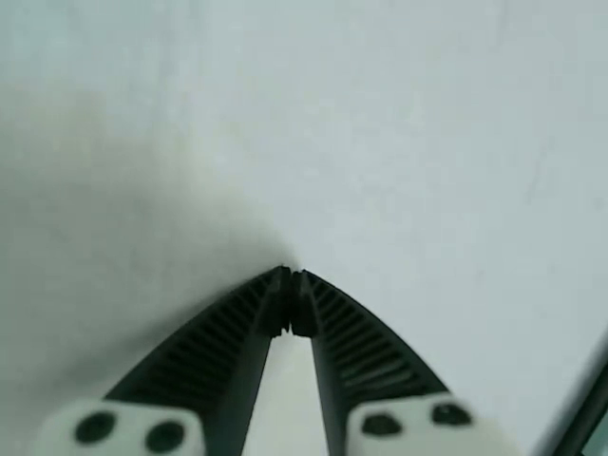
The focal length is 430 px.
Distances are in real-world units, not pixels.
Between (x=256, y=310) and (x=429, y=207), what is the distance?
0.277 ft

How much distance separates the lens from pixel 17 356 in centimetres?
11.4

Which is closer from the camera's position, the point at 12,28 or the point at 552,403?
the point at 12,28

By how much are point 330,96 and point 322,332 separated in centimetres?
7.2

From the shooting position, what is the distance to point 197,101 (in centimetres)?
11.4

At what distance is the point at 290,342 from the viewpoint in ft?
0.523

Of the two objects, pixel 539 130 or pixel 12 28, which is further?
pixel 539 130

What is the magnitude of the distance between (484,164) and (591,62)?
65mm

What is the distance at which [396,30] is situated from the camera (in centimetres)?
13.5

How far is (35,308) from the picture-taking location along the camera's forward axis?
11.2 cm

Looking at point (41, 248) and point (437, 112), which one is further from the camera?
point (437, 112)

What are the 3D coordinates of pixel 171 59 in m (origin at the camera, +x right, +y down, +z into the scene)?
(-0.036, -0.043, 0.109)

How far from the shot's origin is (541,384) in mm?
247

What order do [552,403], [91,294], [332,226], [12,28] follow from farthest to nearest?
[552,403]
[332,226]
[91,294]
[12,28]

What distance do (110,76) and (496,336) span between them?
198 mm

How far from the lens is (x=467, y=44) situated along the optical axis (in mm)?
149

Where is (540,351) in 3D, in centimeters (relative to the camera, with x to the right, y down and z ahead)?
(12.4, 6.7, 23.4)

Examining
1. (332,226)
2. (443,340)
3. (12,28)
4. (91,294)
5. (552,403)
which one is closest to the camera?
(12,28)

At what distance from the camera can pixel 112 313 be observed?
121mm

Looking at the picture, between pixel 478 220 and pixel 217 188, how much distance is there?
111mm

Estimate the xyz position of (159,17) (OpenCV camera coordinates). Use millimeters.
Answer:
(-37, -51, 104)

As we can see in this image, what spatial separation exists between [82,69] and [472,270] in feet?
0.528

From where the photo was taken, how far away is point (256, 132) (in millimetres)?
124
